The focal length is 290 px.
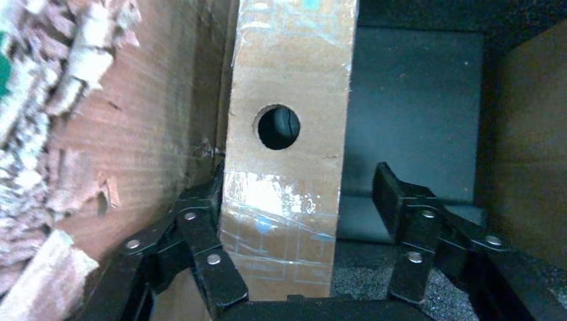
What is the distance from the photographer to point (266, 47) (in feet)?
0.404

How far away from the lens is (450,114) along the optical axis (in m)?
0.312

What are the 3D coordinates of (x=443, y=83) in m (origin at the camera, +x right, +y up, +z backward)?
(0.171, 0.086, -0.310)

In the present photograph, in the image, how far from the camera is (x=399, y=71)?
314mm

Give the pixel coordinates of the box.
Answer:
(287, 154)

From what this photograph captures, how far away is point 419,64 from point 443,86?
35 mm

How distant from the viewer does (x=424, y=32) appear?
30.7cm

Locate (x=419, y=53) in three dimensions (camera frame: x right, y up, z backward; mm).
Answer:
(145, 118, -310)

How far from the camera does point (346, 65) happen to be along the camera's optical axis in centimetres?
12.1

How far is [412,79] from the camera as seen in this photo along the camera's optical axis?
1.026 ft

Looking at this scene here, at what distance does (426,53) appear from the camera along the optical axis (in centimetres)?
30.9

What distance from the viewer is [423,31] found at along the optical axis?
0.307 meters
